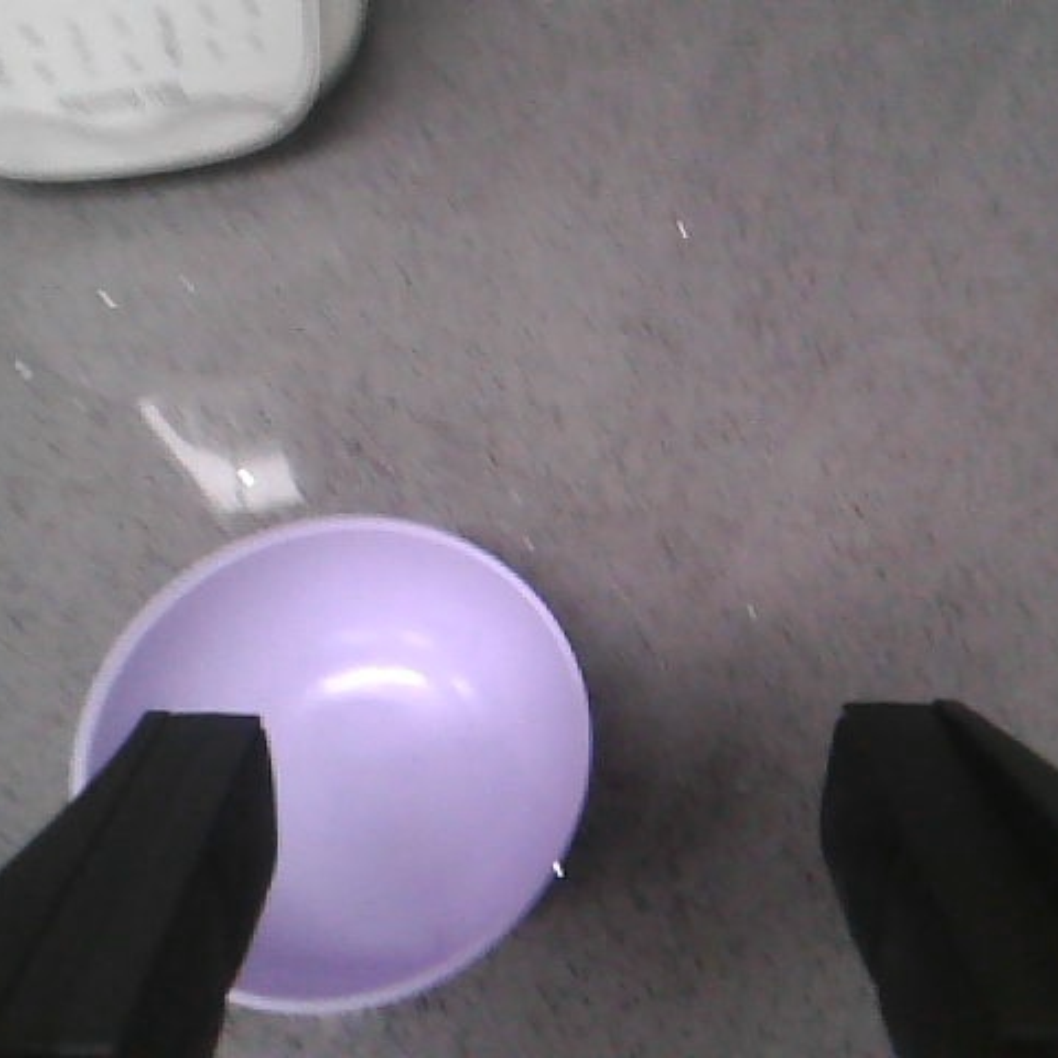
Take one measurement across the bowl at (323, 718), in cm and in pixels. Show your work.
True size ≈ 13.2 cm
Edge pixels: (204, 561), (495, 943)
Apparent size = sqrt((495 - 204)^2 + (943 - 561)^2) = 480 px
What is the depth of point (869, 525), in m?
0.403
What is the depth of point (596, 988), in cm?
32.2
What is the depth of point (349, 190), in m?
0.468
